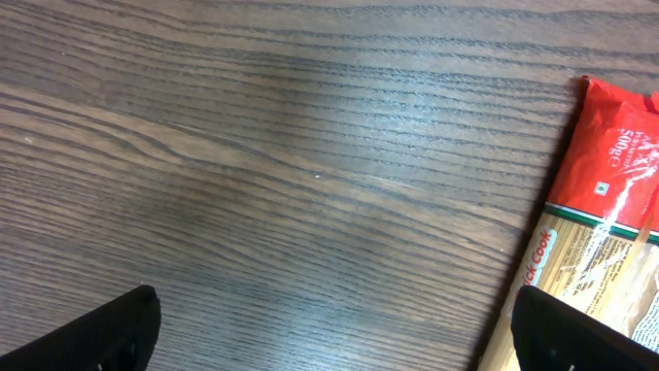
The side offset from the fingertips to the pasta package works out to 13.1 centimetres right.
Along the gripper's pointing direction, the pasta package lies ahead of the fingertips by 6.3 centimetres.
